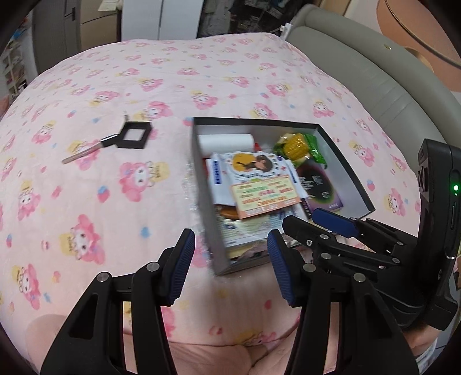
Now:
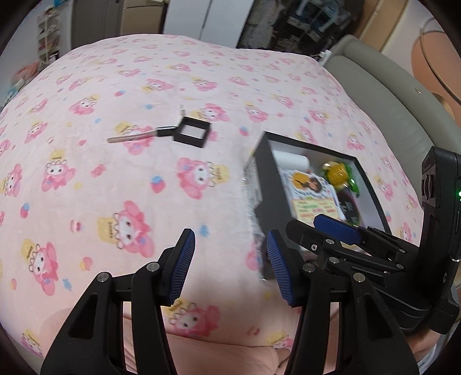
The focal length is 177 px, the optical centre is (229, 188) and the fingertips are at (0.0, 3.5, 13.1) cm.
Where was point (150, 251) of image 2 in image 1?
[102, 258]
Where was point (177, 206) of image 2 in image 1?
[120, 212]
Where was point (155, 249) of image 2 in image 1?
[105, 255]
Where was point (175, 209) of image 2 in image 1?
[118, 215]
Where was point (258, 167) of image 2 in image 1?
[194, 156]
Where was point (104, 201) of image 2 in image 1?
[63, 219]
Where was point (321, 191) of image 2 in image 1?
[272, 169]
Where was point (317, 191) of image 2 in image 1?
[266, 170]
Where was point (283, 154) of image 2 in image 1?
[220, 136]
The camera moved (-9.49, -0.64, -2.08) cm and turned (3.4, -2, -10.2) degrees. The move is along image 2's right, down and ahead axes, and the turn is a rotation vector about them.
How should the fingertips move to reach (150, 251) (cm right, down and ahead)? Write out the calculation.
In image 1: (102, 258)
Lens distortion: too large to triangulate
Depth ~ 23.4 cm
Right of the camera ~ -11.8 cm
Down from the camera ~ 9.4 cm
Offset = (right, down, depth) - fingertips = (-11.8, 9.4, 23.4) - (0.0, 3.5, 13.1) = (-11.8, 5.9, 10.3) cm
Between the fingers? no
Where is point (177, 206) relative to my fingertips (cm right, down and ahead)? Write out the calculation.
In image 1: (120, 212)
Lens distortion: too large to triangulate
Depth ~ 28.2 cm
Right of the camera ~ -8.5 cm
Down from the camera ~ 3.0 cm
Offset = (right, down, depth) - fingertips = (-8.5, 3.0, 28.2) - (0.0, 3.5, 13.1) = (-8.5, -0.5, 15.1) cm
Between the fingers? no
